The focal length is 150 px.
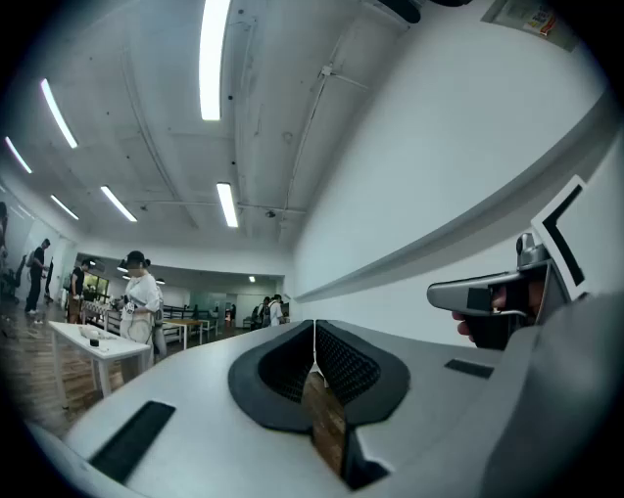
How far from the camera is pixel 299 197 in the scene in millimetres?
2647

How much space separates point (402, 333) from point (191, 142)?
339.0 cm

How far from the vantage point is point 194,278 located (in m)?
4.445

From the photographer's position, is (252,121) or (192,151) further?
(192,151)

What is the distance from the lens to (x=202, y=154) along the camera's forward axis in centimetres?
181.9

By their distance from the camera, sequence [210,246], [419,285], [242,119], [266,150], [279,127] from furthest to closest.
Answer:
1. [210,246]
2. [266,150]
3. [279,127]
4. [242,119]
5. [419,285]

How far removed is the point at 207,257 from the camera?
135.77 inches

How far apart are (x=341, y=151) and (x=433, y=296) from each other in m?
1.946

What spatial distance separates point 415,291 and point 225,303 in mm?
5534

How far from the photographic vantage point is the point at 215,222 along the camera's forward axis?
3.517 m

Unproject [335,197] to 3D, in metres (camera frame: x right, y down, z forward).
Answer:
(0.279, -0.619, 1.690)

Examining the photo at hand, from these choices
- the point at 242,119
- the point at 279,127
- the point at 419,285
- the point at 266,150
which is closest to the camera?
the point at 419,285

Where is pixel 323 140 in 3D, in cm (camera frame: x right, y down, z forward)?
(15.1, -142.4, 167.4)

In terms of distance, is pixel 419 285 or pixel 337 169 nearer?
pixel 419 285

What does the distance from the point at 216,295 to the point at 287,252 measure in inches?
122.27

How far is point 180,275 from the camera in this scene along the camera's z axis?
4.276 metres

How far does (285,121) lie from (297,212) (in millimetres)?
1594

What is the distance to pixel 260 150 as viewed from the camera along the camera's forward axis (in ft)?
6.141

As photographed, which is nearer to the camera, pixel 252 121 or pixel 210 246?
pixel 252 121

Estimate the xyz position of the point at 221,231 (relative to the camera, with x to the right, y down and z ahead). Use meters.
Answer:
(-2.561, -0.497, 3.825)

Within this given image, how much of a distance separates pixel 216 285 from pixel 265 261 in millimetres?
2403

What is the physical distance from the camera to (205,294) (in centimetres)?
448.8

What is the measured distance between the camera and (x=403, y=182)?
30.37 inches
